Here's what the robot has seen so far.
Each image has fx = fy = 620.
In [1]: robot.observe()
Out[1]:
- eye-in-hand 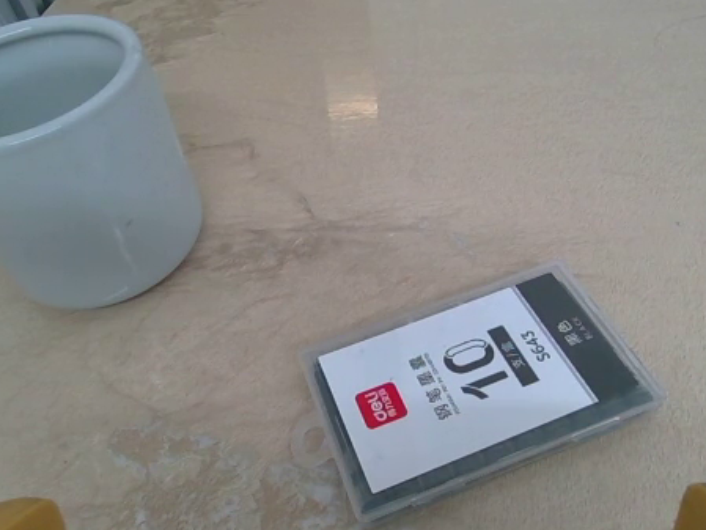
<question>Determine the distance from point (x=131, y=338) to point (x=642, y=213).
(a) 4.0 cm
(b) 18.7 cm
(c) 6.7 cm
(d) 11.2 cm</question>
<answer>b</answer>
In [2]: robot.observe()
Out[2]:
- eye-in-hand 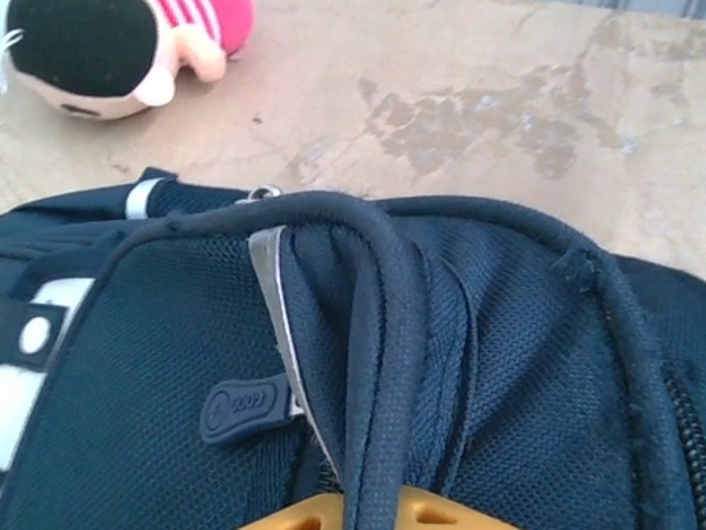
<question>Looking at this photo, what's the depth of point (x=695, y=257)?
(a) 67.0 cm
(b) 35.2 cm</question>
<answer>b</answer>
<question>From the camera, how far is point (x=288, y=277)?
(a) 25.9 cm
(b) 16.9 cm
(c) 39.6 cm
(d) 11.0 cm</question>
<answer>d</answer>
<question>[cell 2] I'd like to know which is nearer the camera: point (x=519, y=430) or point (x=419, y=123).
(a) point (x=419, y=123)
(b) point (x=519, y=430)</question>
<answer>b</answer>
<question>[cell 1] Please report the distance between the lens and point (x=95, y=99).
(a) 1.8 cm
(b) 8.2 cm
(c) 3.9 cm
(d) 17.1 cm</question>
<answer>d</answer>
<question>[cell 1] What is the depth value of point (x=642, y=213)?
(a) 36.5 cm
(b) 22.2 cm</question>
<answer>b</answer>
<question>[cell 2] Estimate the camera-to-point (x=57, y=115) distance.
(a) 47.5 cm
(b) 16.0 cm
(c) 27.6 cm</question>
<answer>a</answer>
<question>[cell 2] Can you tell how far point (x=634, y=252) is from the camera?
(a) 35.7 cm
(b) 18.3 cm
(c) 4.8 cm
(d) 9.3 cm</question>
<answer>a</answer>
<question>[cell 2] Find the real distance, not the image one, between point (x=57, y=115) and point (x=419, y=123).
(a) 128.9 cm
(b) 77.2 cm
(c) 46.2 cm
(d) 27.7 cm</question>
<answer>d</answer>
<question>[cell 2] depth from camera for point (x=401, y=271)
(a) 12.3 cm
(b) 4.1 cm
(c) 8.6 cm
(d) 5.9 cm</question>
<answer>c</answer>
